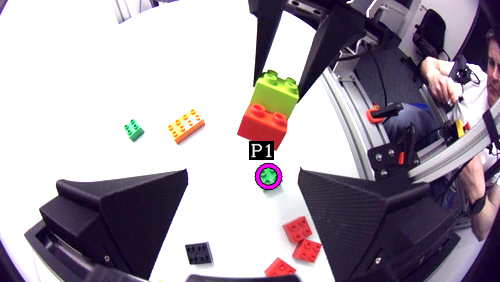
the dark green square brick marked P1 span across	1.3 in
